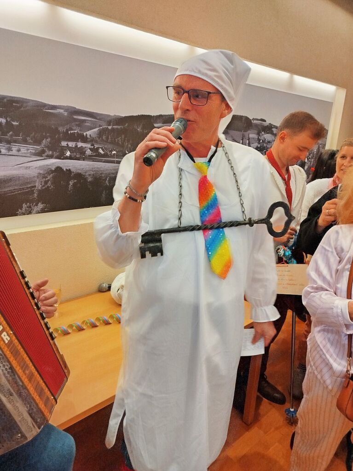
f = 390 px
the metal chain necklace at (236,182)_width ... 155 millimetres.
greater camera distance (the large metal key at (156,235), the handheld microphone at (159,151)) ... The large metal key.
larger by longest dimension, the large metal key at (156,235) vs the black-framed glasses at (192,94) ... The large metal key.
